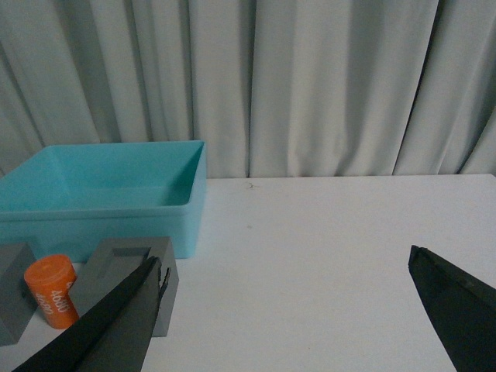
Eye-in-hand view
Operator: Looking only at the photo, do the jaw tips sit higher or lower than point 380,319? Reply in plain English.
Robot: In the photo, the jaw tips appear higher than point 380,319.
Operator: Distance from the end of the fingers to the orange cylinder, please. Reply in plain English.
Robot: The gap between the jaw tips and the orange cylinder is about 35.4 cm.
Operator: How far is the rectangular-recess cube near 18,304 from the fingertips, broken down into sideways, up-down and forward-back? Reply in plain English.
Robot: For the jaws to reach the rectangular-recess cube near 18,304, they need to travel 29.1 cm left, 24.0 cm down and 17.8 cm forward.
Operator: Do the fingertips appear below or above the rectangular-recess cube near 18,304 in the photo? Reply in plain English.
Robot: In the photo, the fingertips are above the rectangular-recess cube near 18,304.
